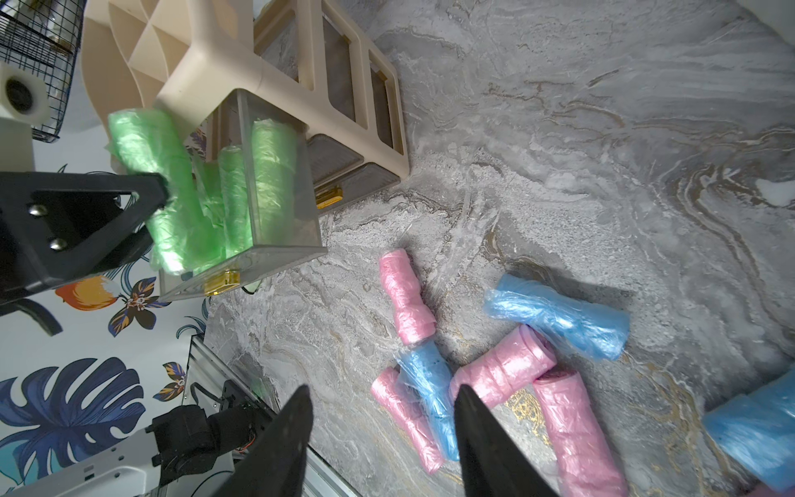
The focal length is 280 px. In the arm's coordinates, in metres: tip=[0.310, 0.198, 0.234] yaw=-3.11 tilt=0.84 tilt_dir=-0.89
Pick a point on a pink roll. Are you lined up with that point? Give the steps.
Pink roll: at (520, 358)
Where the gripper would land if lowered straight down: (507, 336)
Offset right in the picture ≈ 0.011 m
Offset up in the picture ≈ -0.015 m
Picture right, in the arm's axes = (cos(yaw), sin(yaw)) = (cos(-3.11), sin(-3.11)) = (-1.000, -0.032)
Picture up, in the arm's axes = (-sin(yaw), cos(yaw)) = (0.032, -1.000)
Move = offset right × picture right + offset up × picture up = 0.011 × (-1.000, -0.032) + (-0.015) × (0.032, -1.000) = (-0.011, 0.015) m
New position = tip + move = (0.310, 0.198) + (-0.011, 0.015) = (0.299, 0.213) m
Length of the move = √((-0.011)² + 0.015²) = 0.019 m
Lined up (within 0.02 m)? 0.019 < 0.02, so yes
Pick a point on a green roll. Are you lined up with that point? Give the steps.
Green roll: at (147, 143)
Where the gripper would land if lowered straight down: (507, 336)
Offset right in the picture ≈ -0.194 m
Offset up in the picture ≈ 0.134 m
Picture right, in the arm's axes = (cos(yaw), sin(yaw)) = (cos(-3.11), sin(-3.11)) = (-1.000, -0.032)
Picture up, in the arm's axes = (-sin(yaw), cos(yaw)) = (0.032, -1.000)
Move = offset right × picture right + offset up × picture up = -0.194 × (-1.000, -0.032) + 0.134 × (0.032, -1.000) = (0.198, -0.128) m
New position = tip + move = (0.310, 0.198) + (0.198, -0.128) = (0.508, 0.070) m
Length of the move = √(0.198² + (-0.128)²) = 0.236 m
Lined up (within 0.02 m)? 0.236 ≥ 0.02, so no
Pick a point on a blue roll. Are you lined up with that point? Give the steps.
Blue roll: at (589, 326)
Where the gripper would land if lowered straight down: (507, 336)
Offset right in the picture ≈ 0.062 m
Offset up in the picture ≈ 0.013 m
Picture right, in the arm's axes = (cos(yaw), sin(yaw)) = (cos(-3.11), sin(-3.11)) = (-1.000, -0.032)
Picture up, in the arm's axes = (-sin(yaw), cos(yaw)) = (0.032, -1.000)
Move = offset right × picture right + offset up × picture up = 0.062 × (-1.000, -0.032) + 0.013 × (0.032, -1.000) = (-0.062, -0.015) m
New position = tip + move = (0.310, 0.198) + (-0.062, -0.015) = (0.248, 0.183) m
Length of the move = √((-0.062)² + (-0.015)²) = 0.064 m
Lined up (within 0.02 m)? 0.064 ≥ 0.02, so no
